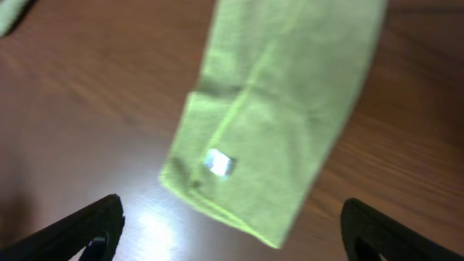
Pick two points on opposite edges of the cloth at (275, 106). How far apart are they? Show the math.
Actual span ≈ 18.2 cm
Edge pixels: (197, 80), (341, 128)
Apparent span = sqrt((341 - 197)^2 + (128 - 80)^2) = 152 px
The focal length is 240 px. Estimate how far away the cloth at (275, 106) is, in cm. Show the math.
Distance from the camera = focal length * actual span / apparent span = 240 * 18.2 / 152 = 28.7 cm
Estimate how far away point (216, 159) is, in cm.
28.9
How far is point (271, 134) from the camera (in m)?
0.28
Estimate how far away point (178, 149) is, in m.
0.29
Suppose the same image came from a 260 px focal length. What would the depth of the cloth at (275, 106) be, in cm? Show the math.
Distance from the camera = focal length * actual span / apparent span = 260 * 18.2 / 152 = 31.1 cm
